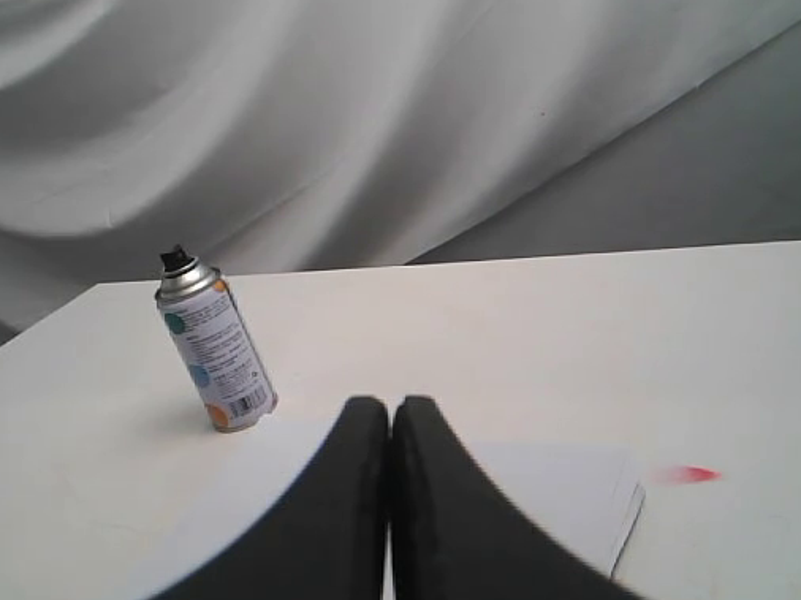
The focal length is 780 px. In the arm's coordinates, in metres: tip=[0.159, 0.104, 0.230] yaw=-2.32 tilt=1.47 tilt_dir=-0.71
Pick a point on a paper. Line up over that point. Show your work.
Paper: pixel (569, 496)
Going straight down, the gripper lands: below the picture
Error right in the picture ≈ 0.031 m
Error up in the picture ≈ 0.259 m
Picture right, in the arm's axes = (cos(yaw), sin(yaw)) = (cos(-2.32), sin(-2.32)) = (-0.681, -0.732)
Picture up, in the arm's axes = (-sin(yaw), cos(yaw)) = (0.732, -0.681)
Move = error right · picture right + error up · picture up = 0.031 · (-0.681, -0.732) + 0.259 · (0.732, -0.681) = (0.168, -0.199) m
Goal = tip + move = (0.159, 0.104) + (0.168, -0.199) = (0.327, -0.095) m
Length of the move = √(0.168² + (-0.199)²) = 0.260 m
Lined up before the move (within 0.02 m)? 0.260 ≥ 0.02, so no
